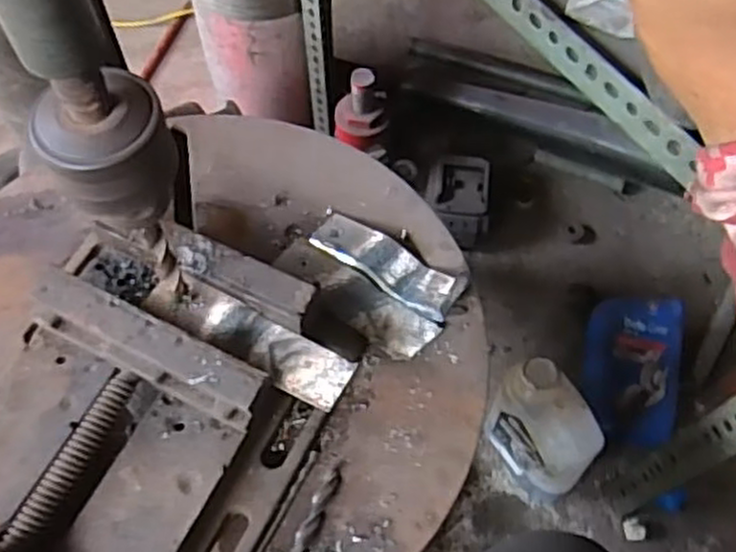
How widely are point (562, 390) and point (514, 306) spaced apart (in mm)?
279

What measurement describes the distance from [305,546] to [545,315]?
23.69 inches

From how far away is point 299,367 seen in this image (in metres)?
0.45

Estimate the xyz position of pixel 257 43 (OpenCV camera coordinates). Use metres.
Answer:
(-0.133, -0.279, 0.908)

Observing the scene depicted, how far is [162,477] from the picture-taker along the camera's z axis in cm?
42.5

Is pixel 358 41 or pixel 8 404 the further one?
pixel 358 41

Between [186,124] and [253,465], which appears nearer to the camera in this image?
[253,465]

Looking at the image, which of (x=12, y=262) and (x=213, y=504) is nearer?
(x=213, y=504)

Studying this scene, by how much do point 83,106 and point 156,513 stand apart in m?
0.23

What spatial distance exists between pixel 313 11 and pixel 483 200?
12.82 inches

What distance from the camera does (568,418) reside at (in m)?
0.70

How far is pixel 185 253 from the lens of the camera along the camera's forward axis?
462 mm

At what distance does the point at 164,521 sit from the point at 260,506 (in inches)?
2.30

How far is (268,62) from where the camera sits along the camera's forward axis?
36.82 inches

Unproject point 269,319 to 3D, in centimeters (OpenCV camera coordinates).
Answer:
(-6.0, 2.7, 46.0)

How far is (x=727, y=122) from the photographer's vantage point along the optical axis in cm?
19.5

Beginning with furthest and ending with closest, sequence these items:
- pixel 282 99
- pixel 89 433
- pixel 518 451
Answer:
1. pixel 282 99
2. pixel 518 451
3. pixel 89 433

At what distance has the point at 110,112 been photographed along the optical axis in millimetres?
304

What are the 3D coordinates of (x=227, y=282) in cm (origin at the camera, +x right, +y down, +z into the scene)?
(-8.5, 0.4, 45.6)

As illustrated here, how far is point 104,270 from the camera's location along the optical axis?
0.49m

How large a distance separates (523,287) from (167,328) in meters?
0.65

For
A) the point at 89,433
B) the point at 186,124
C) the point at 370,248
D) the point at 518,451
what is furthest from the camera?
the point at 518,451

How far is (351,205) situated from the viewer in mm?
560
